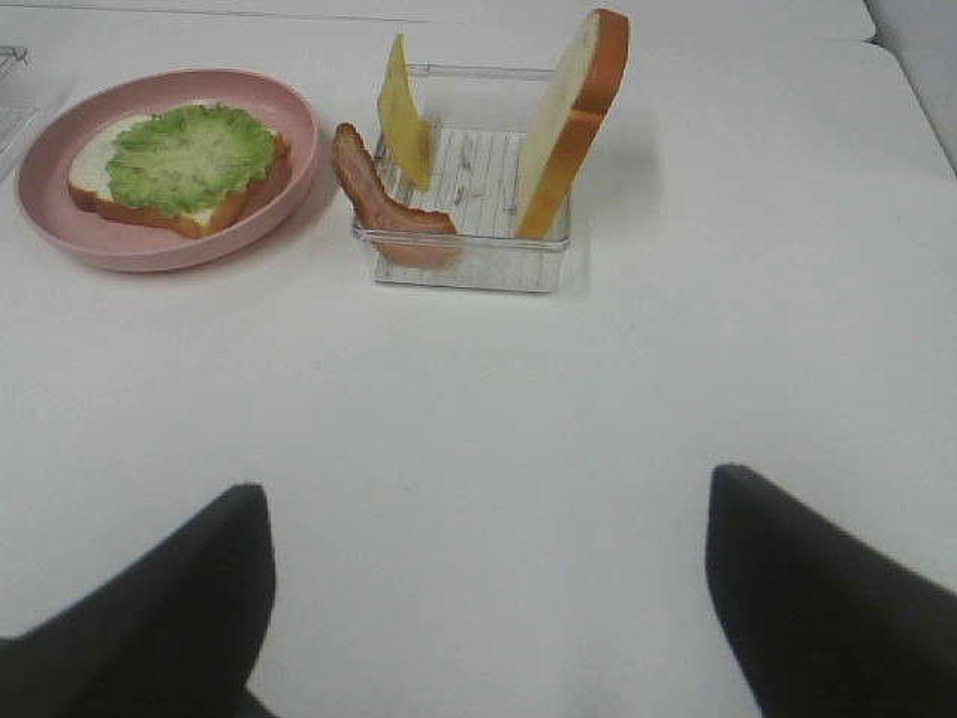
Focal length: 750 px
Camera's-eye view: which sideways move, left or right, would risk hitting the bread located at (586, 78)? Answer in JSON.
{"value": "right"}
Suppose the picture is mirrored top-to-bottom. Is the bacon strip located at (380, 213) then to the right or left of the bread located at (586, 78)? Answer in JSON.
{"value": "left"}
In a top-to-bottom list of what's in the photo, would the bread located at (586, 78) be placed after the bacon strip located at (380, 213)? Answer in JSON.
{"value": "no"}
If you scatter-plot the objects' pixel coordinates on matplotlib's default y-up axes without inverting them, which of the bread located at (586, 78) or the bacon strip located at (380, 213) is plotted lower? Answer in JSON.
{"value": "the bread"}
